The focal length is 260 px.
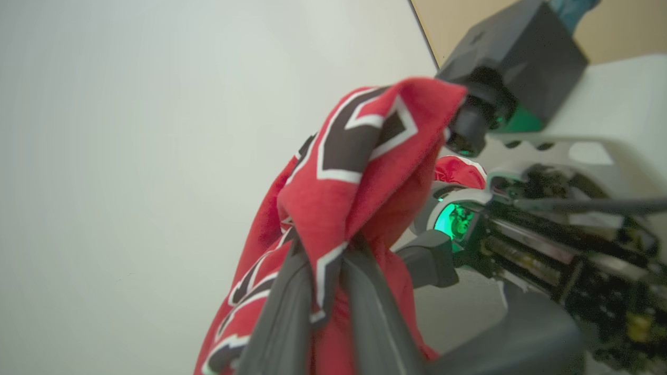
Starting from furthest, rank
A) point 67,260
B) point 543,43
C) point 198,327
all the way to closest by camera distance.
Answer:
point 198,327 > point 67,260 > point 543,43

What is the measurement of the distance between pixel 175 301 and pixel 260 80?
0.454 metres

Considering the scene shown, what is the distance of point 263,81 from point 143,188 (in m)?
0.304

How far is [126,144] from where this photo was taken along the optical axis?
45.0cm

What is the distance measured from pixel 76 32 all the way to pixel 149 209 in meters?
0.335

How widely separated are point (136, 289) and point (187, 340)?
131 mm

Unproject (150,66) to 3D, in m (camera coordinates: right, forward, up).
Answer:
(-0.325, 0.441, 0.216)

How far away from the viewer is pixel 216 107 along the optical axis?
488 millimetres

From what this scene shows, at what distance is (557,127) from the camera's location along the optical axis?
3.29 inches

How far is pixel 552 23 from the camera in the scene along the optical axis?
0.247ft

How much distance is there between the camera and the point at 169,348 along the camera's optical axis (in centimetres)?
44.7

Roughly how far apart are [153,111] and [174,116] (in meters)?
0.035

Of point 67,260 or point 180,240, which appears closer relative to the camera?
point 67,260

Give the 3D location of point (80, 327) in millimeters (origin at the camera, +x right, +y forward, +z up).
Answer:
(-384, 373, -215)

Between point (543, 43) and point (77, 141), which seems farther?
point (77, 141)

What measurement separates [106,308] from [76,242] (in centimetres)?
11.5

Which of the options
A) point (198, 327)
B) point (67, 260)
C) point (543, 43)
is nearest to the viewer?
point (543, 43)

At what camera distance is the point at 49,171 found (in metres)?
0.373

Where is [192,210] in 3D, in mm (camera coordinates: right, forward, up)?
(-269, 491, -43)

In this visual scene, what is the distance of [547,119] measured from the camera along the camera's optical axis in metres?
0.084

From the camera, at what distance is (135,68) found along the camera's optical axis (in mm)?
436

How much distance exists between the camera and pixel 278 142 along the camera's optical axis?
21.50 inches

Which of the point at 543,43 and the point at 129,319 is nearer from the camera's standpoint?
the point at 543,43
